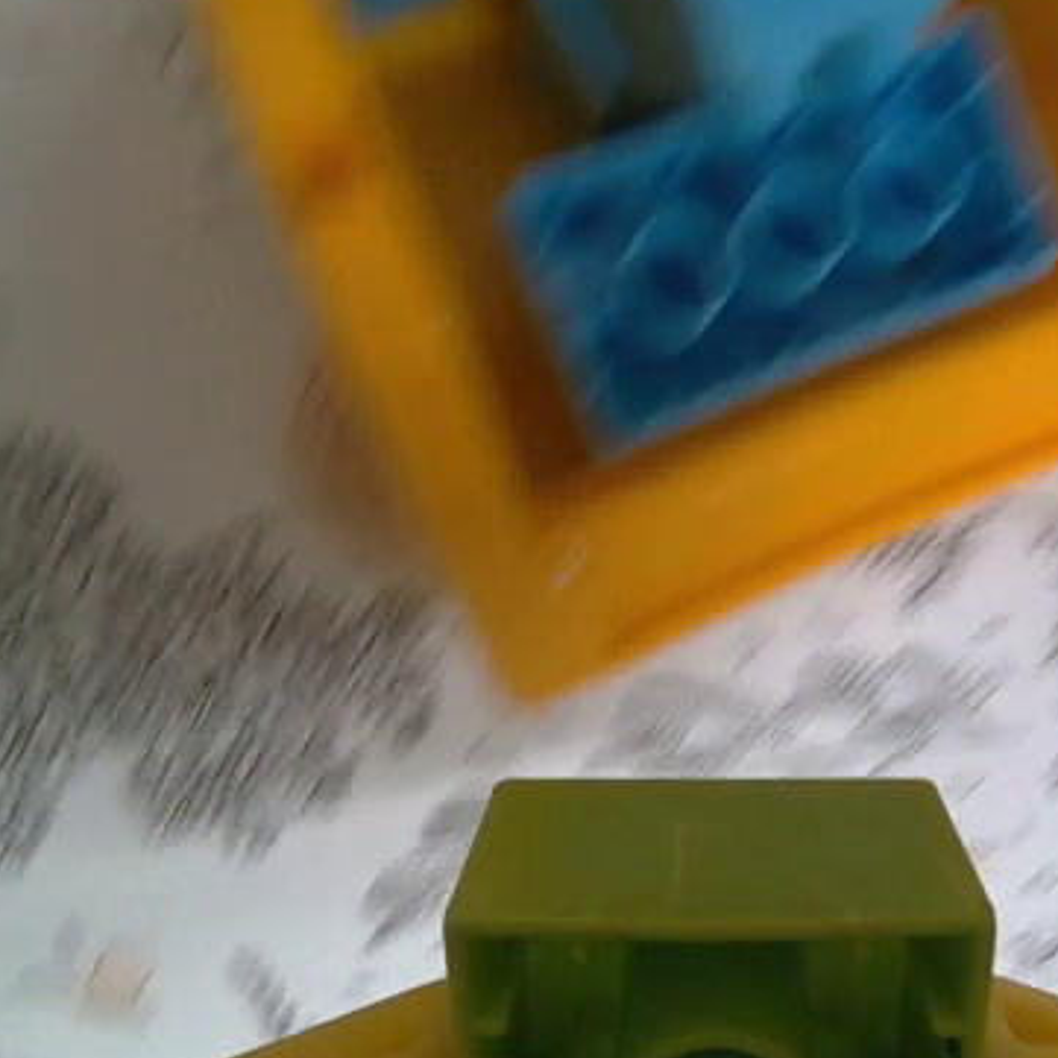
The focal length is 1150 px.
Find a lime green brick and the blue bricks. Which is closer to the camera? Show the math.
Lime green brick: at (716, 1024), depth: about 7.0 cm
Blue bricks: at (783, 244), depth: about 13.7 cm
Comparison: 7.0 < 13.7
Answer: lime green brick
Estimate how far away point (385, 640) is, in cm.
17.1
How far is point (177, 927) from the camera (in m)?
0.165
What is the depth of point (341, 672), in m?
0.170
